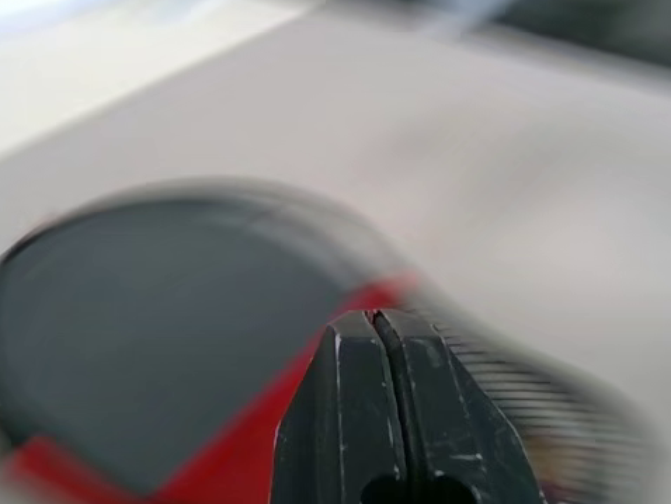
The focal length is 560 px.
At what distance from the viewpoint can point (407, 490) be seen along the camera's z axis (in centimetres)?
6.0

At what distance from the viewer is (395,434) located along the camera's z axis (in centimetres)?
6.3

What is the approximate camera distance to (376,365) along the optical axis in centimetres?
7.3

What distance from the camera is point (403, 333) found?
81mm

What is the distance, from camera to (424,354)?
0.250 ft

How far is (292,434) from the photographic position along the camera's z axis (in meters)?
0.068

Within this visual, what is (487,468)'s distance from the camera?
0.198ft

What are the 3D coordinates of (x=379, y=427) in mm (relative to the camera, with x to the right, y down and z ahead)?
(5, 20, 63)

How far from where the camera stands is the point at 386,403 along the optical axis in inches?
2.64

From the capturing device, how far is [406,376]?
2.83 inches

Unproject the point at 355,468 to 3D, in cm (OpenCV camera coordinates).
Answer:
(0.2, 2.3, 5.8)

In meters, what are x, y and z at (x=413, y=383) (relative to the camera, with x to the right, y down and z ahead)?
(0.010, 0.017, 0.070)
